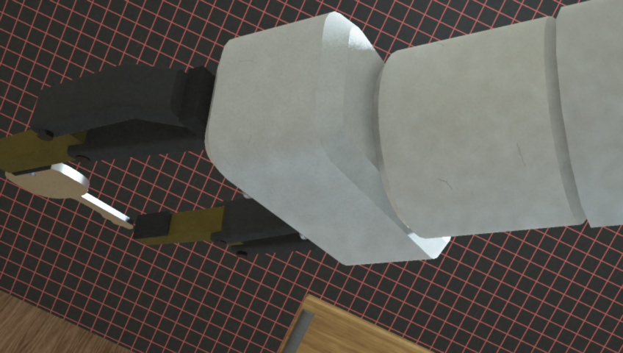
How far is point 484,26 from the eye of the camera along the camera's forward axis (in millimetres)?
2402

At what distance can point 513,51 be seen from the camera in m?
0.171

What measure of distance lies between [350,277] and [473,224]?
242.4 cm

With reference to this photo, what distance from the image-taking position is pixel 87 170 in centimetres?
256.8

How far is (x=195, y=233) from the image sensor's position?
0.278 metres

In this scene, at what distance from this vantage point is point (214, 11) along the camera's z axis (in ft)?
8.021

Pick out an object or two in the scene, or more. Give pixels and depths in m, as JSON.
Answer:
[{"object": "key", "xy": [66, 187], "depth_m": 0.258}]

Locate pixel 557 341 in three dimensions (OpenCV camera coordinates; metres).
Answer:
(0.898, 0.601, 2.578)

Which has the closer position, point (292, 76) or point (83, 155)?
point (292, 76)

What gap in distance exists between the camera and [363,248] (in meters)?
0.226

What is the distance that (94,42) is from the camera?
2.487 metres

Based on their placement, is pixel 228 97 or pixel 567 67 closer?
pixel 567 67

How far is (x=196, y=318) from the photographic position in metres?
2.642

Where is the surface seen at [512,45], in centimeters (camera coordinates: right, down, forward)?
(4.9, -3.2, 17.3)

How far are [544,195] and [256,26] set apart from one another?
234.8 cm

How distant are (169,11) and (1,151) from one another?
2.321m

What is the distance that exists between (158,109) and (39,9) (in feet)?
8.296

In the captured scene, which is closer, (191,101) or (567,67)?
(567,67)
